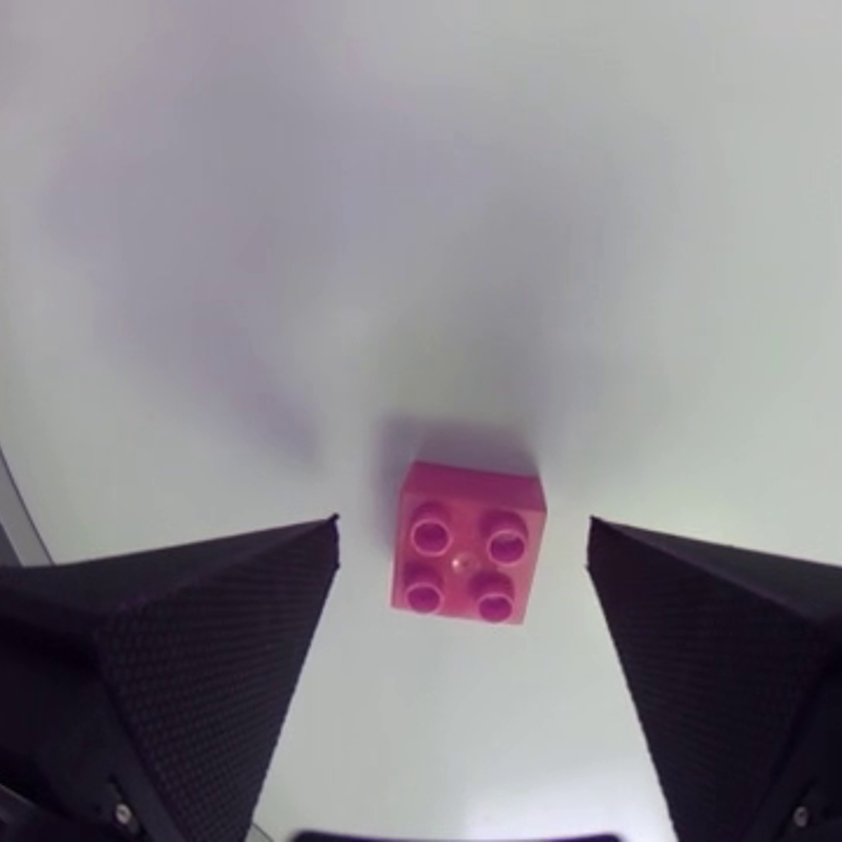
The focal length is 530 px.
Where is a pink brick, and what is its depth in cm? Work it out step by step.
Pixel: (473, 513)
Edges: (397, 534), (536, 553)
Span in the image = √((536 − 397)² + (553 − 534)²) = 140 px
True span ≈ 3.1 cm
Depth = focal length × true span ÷ span in the image = 530 × 3.1 ÷ 140 = 11.7 cm
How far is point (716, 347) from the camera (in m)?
0.120
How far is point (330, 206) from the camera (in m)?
0.118
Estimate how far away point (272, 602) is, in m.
0.079
